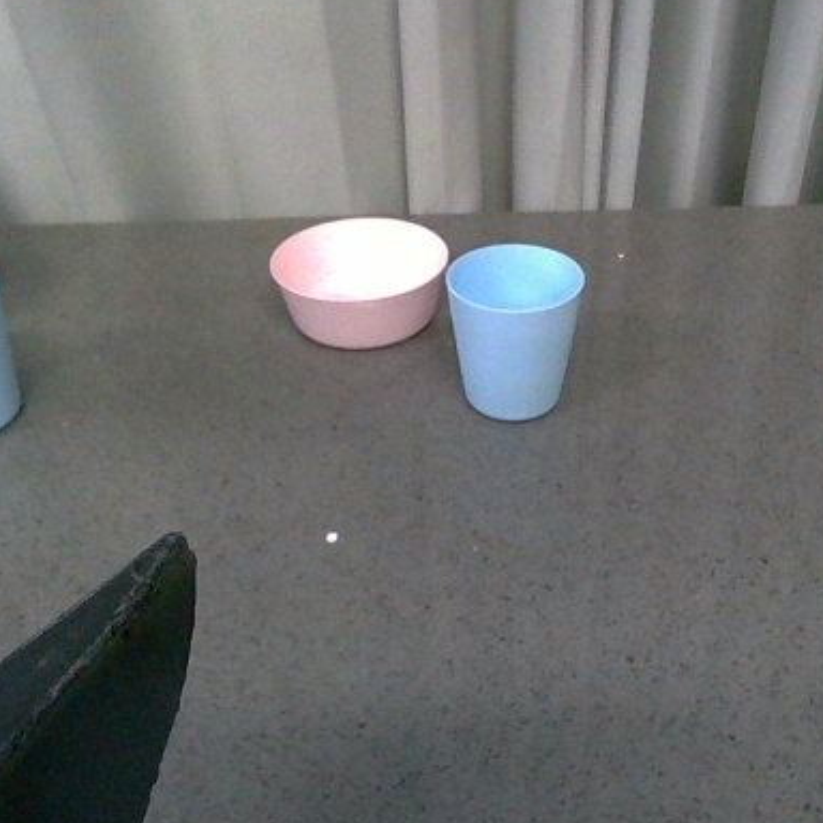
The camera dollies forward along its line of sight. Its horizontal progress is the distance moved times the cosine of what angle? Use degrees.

36

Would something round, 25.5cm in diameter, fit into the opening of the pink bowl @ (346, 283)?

No.

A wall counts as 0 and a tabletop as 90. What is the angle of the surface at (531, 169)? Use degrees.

5

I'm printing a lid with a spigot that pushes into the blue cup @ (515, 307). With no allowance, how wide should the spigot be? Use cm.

6.8

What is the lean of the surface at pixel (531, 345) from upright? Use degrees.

9

